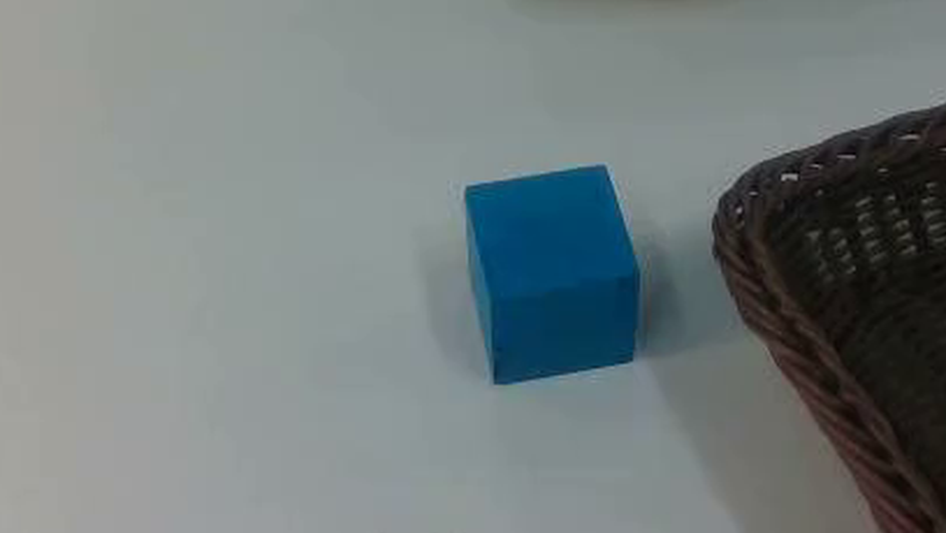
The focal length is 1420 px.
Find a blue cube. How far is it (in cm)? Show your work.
Position in the image: (548, 272)
Endpoints: (539, 173), (570, 372)
Apparent size = sqrt((570 - 539)^2 + (372 - 173)^2) = 201 px
Physical size: about 6.8 cm
Distance from the camera = focal length * physical size / apparent size = 1420 * 6.8 / 201 = 48.0 cm
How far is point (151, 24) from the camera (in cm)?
60.6
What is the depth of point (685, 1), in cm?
60.6
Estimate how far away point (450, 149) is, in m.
0.553
